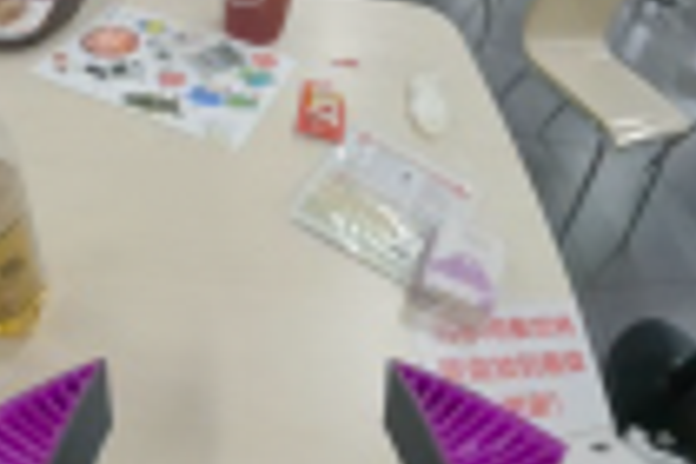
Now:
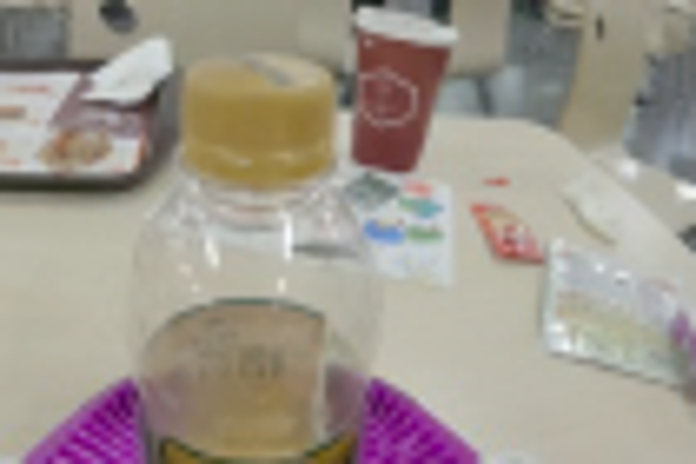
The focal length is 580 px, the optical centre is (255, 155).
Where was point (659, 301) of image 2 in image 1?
[439, 202]
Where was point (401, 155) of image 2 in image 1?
[261, 30]
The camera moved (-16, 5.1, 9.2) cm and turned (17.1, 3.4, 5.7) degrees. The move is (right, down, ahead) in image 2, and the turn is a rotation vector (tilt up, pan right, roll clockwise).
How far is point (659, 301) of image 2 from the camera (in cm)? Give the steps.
In image 1: (439, 202)
Lens distortion: too large to triangulate
Depth by eye ≈ 32.9 cm
